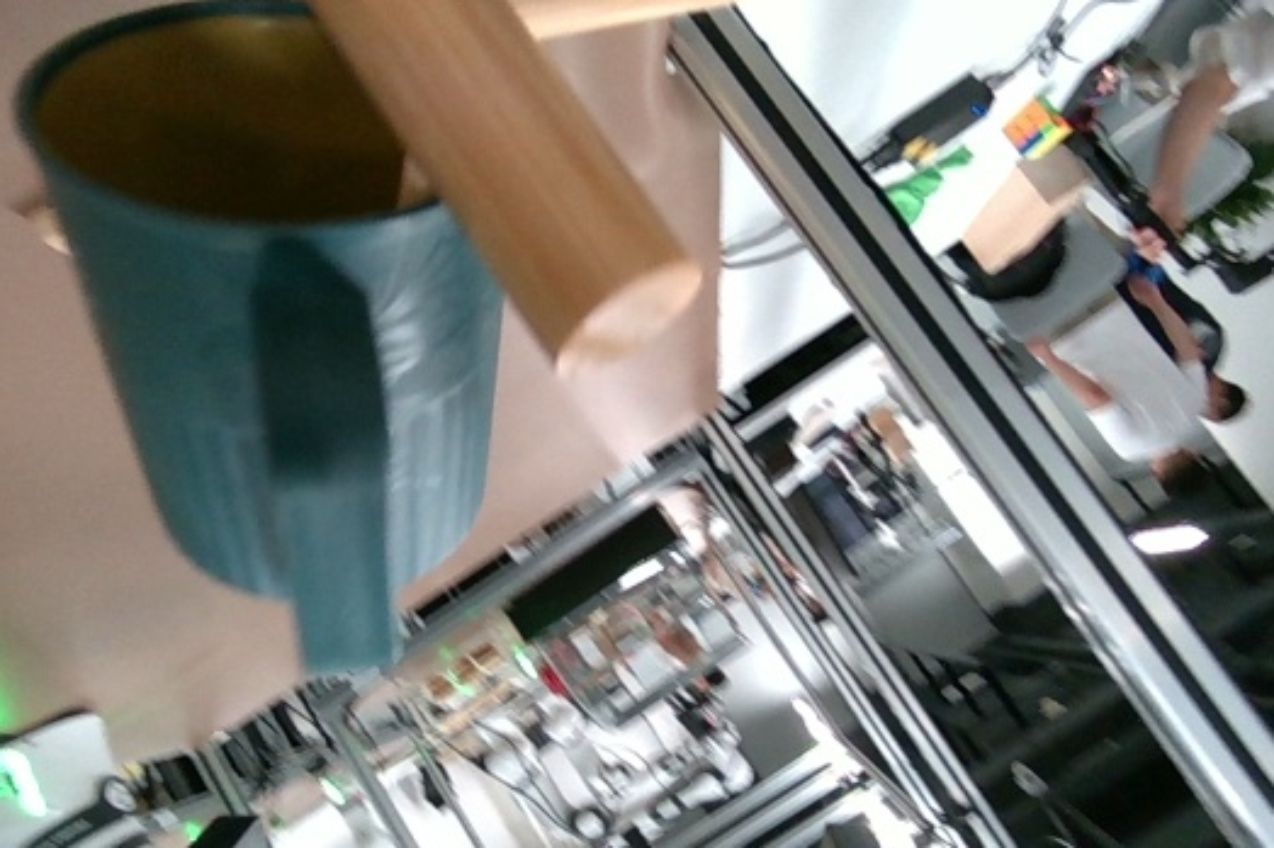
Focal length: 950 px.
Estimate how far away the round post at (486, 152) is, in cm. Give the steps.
True size ≈ 2.2 cm
Endpoints: (437, 188), (572, 92)
Size in pixels = √((572 - 437)² + (188 - 92)²) = 166 px
Distance from the camera = focal length × true size / size in pixels = 950 × 2.2 / 166 = 12.6 cm
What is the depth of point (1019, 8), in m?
0.932
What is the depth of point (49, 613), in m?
0.842
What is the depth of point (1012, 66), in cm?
106.7
